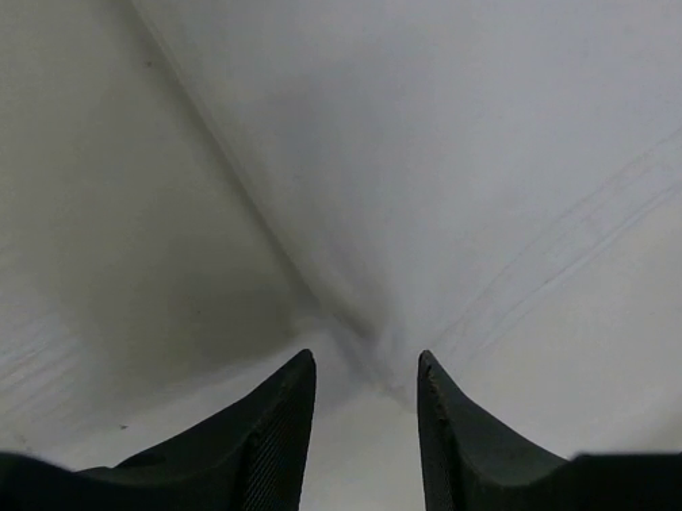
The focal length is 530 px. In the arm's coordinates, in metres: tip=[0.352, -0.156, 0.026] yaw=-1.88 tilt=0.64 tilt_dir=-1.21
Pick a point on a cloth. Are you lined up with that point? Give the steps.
Cloth: pixel (493, 133)
Where the gripper would land if lowered vertically: (338, 332)
Error right in the image ≈ 0.051 m
Error up in the image ≈ 0.055 m
Image right, in the arm's axes = (cos(yaw), sin(yaw)) = (cos(-1.88), sin(-1.88)) = (-0.304, -0.953)
Image up, in the arm's axes = (-sin(yaw), cos(yaw)) = (0.953, -0.304)
Move = error right · image right + error up · image up = 0.051 · (-0.304, -0.953) + 0.055 · (0.953, -0.304) = (0.037, -0.065) m
Goal = tip + move = (0.352, -0.156) + (0.037, -0.065) = (0.389, -0.221) m
Length of the move = √(0.037² + (-0.065)²) = 0.075 m
Lined up (within 0.02 m)? 0.075 ≥ 0.02, so no
